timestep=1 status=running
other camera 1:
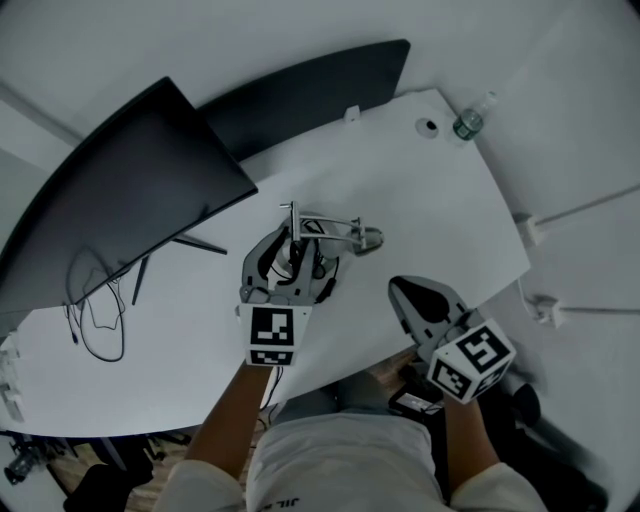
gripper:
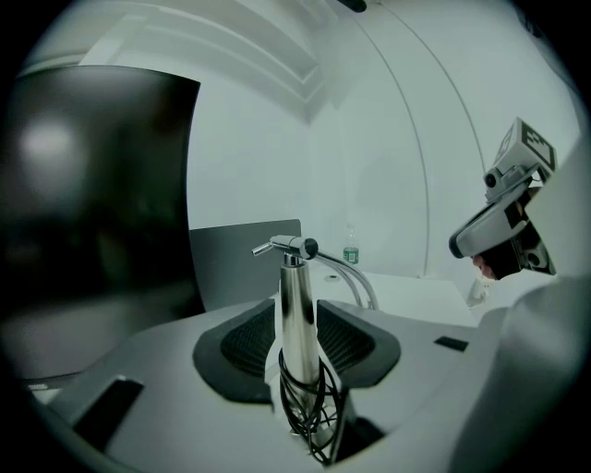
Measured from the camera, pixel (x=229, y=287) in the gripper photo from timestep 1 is 31.4 centimetres away.
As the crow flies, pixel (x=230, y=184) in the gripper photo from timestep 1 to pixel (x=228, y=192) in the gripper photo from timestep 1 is 2.6 centimetres.
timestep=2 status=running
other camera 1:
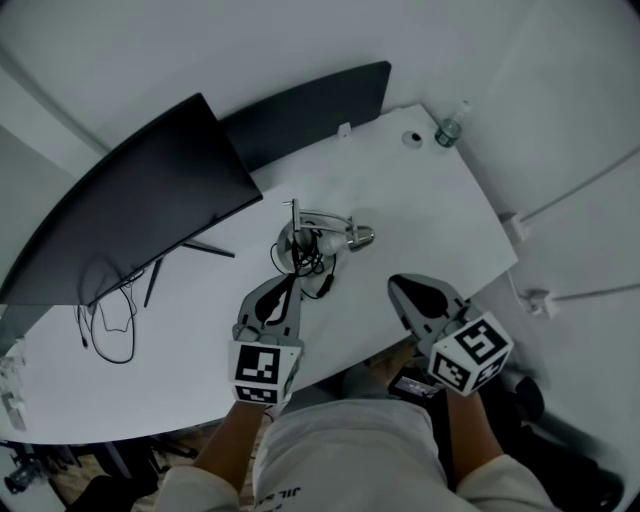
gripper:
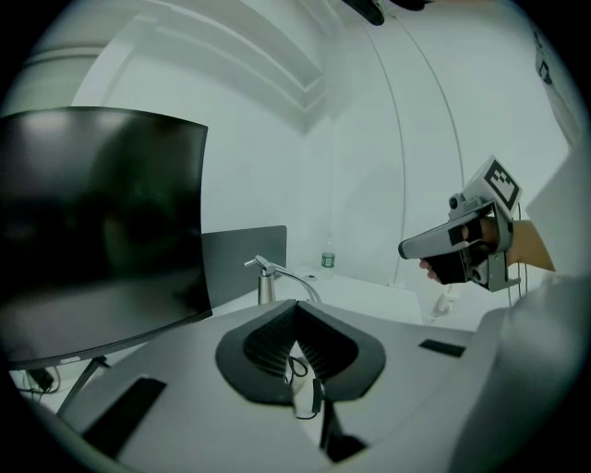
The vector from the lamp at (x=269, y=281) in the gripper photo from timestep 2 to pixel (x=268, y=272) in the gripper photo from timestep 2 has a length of 1.5 centimetres.
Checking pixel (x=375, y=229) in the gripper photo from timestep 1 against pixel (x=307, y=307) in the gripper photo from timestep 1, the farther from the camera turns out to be pixel (x=375, y=229) in the gripper photo from timestep 1.
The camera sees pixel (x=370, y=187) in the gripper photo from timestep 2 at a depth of 64.4 centimetres.
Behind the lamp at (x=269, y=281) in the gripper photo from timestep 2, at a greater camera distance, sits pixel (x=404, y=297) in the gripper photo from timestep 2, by 27.5 centimetres.
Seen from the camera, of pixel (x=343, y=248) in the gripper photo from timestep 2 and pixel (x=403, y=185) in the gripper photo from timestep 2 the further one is pixel (x=343, y=248) in the gripper photo from timestep 2.
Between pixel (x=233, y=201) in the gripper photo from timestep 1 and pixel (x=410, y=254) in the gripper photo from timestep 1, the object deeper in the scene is pixel (x=410, y=254) in the gripper photo from timestep 1.
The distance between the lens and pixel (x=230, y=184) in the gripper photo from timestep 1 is 36.1 centimetres.
